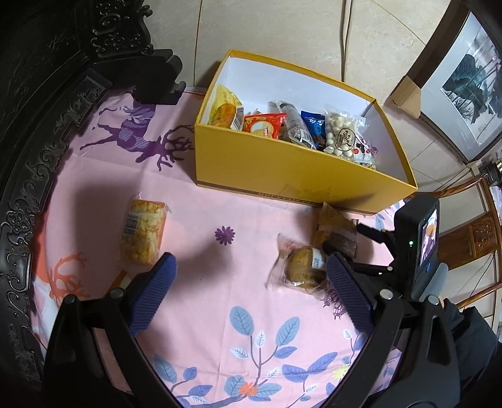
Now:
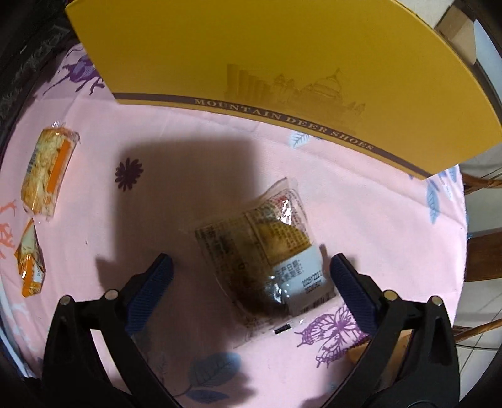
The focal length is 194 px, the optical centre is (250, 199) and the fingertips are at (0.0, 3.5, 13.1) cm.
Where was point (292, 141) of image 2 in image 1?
[304, 210]
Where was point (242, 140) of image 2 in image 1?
[282, 213]
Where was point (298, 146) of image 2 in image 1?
[307, 212]
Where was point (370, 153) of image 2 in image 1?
[341, 210]
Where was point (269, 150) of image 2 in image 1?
[295, 216]
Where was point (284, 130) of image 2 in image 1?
[299, 205]
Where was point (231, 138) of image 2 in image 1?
[278, 212]
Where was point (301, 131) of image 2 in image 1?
[307, 205]
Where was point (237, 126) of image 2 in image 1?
[278, 206]
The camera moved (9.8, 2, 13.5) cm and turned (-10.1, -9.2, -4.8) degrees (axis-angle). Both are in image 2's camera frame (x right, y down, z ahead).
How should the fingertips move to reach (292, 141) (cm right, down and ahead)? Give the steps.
Match in image 1: (304, 210)
Lens distortion: small
Without the rotation = (304, 210) rotated by (10.1, 9.2, 4.8) degrees = (340, 181)
Parallax in x = 340 - 292 = 48 px
Pixels from centre = 340 - 250 = 90 px
Depth = (focal length × move right - pixels from centre × move ahead) / parallax = (194 × 9.8 - 90 × 13.5) / 48 = (1901.2 - 1215) / 48 = 686.2 / 48 = 14.3 cm
Right of the camera ≈ 3.2 cm
Down from the camera ≈ -4.5 cm
Offset = (right, down, depth) - fingertips = (3.2, -4.5, 14.3) - (0.0, 3.5, 13.1) = (3.2, -8.0, 1.2) cm
Between the fingers? no
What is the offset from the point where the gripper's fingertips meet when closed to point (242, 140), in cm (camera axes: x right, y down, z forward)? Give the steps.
Match in image 1: (282, 213)
Lens distortion: small
Without the rotation = (282, 213) rotated by (10.1, 9.2, 4.8) degrees = (315, 183)
Parallax in x = 315 - 242 = 73 px
Pixels from centre = 315 - 250 = 65 px
Depth = (focal length × move right - pixels from centre × move ahead) / parallax = (194 × 9.8 - 65 × 13.5) / 73 = (1901.2 - 877.5) / 73 = 1023.7 / 73 = 14.0 cm
Right of the camera ≈ -0.6 cm
Down from the camera ≈ -4.5 cm
Offset = (right, down, depth) - fingertips = (-0.6, -4.5, 14.0) - (0.0, 3.5, 13.1) = (-0.6, -8.0, 0.9) cm
Between the fingers? no
